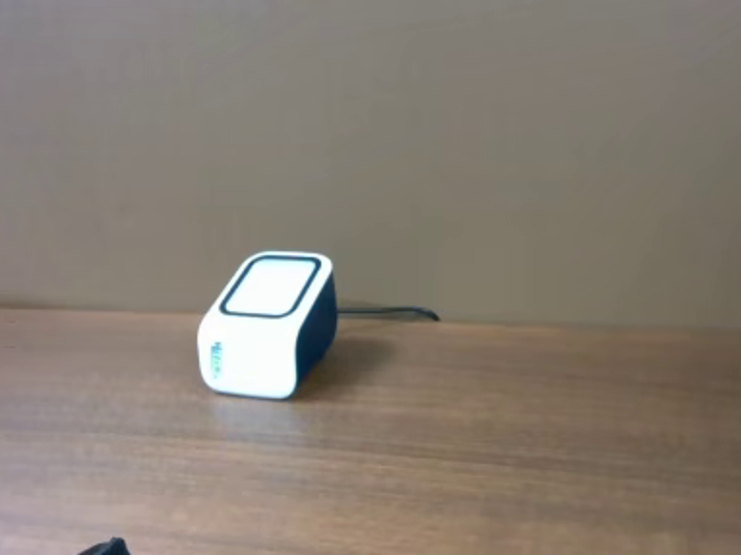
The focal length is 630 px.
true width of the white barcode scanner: 4.4 in
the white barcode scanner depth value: 19.7 in
